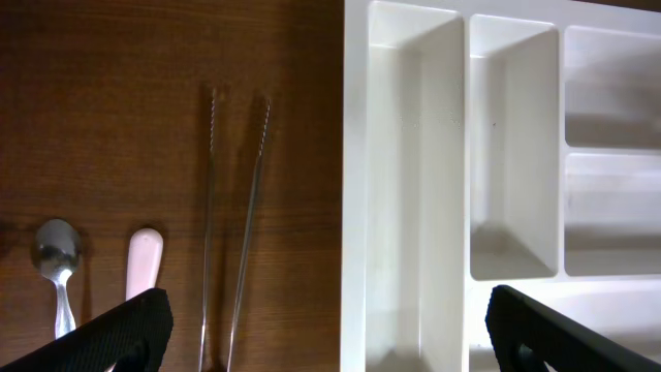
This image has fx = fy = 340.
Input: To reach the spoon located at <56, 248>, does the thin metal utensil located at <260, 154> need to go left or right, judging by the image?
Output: left
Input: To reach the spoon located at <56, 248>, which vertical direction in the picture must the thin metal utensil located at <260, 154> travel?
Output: down
